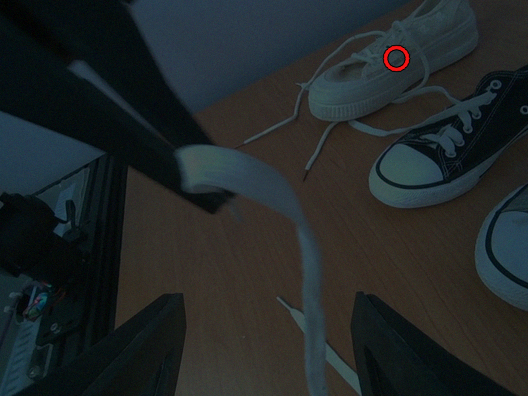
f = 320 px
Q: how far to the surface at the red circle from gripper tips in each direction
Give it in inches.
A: 6.2 in to the right; 2.2 in up; 14.6 in forward
